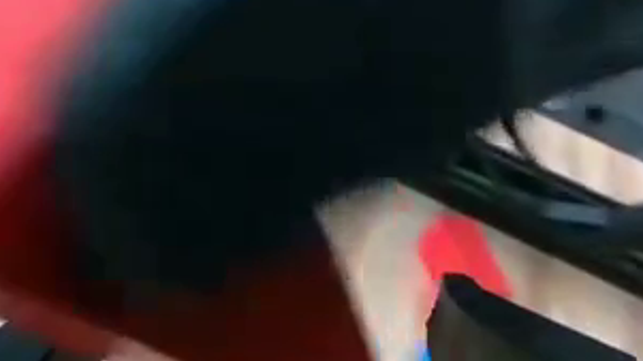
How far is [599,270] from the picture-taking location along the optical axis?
20.92 inches

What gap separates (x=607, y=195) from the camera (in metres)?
0.620

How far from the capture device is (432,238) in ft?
1.499

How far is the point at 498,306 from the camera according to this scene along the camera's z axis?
0.097 m

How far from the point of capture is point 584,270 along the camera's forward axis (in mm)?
533

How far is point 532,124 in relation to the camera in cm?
66.5

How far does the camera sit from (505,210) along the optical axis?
530mm

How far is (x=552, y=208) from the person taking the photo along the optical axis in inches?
21.10

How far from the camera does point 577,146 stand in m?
0.667

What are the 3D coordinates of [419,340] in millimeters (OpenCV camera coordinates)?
(55, 94, 420)
